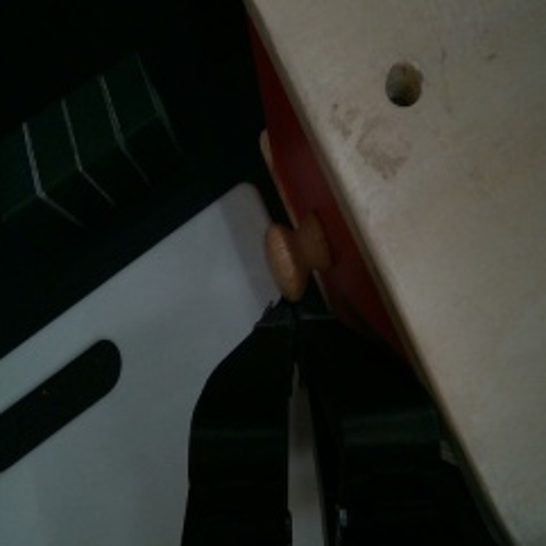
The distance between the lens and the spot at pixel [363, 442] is 7.1cm.
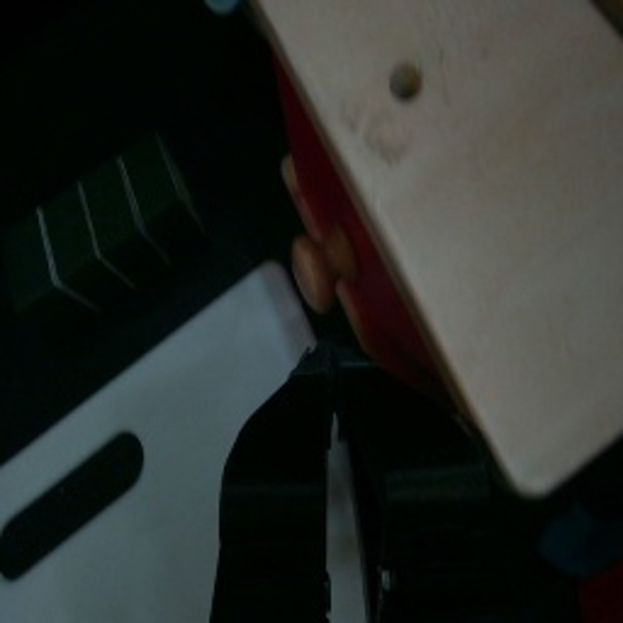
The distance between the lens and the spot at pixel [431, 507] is 7.1cm.
